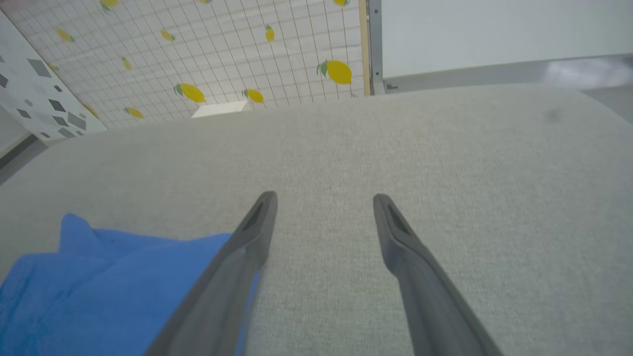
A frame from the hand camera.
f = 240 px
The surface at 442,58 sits 94.8 cm from the camera.
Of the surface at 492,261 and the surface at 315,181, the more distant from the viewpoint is the surface at 315,181.
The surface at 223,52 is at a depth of 85.0 cm.
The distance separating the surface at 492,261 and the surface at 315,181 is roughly 17.2 cm.
